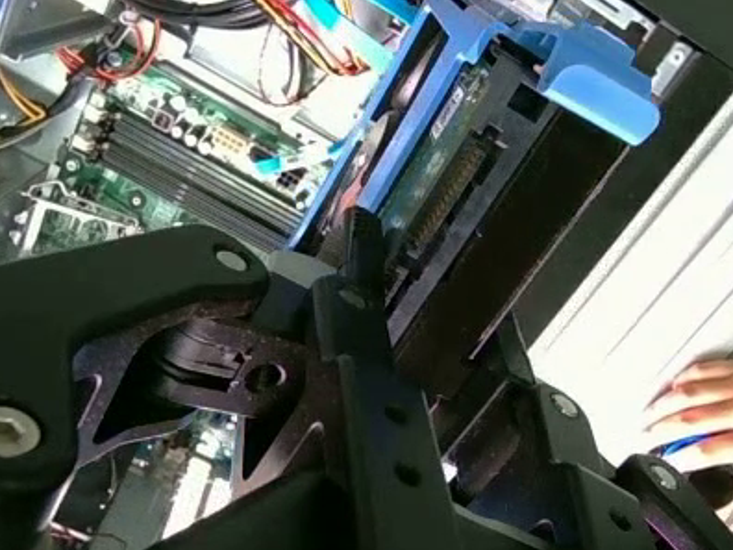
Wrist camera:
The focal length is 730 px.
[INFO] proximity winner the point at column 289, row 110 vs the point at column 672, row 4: The point at column 672, row 4.
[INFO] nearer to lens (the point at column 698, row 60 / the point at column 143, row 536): The point at column 698, row 60.
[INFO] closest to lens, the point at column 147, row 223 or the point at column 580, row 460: The point at column 580, row 460.
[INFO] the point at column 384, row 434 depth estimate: 8.7cm.
